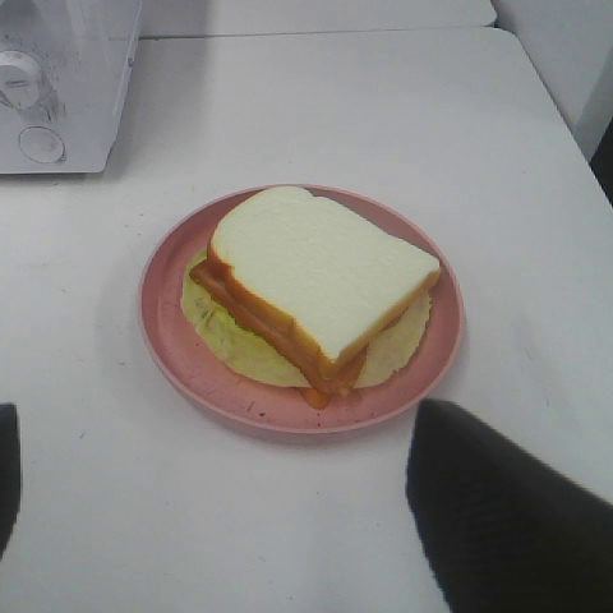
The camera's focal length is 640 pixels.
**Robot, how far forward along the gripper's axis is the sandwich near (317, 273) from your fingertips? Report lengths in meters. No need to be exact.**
0.27 meters.

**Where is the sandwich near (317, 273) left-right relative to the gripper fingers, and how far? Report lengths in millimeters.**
Right: 71 millimeters.

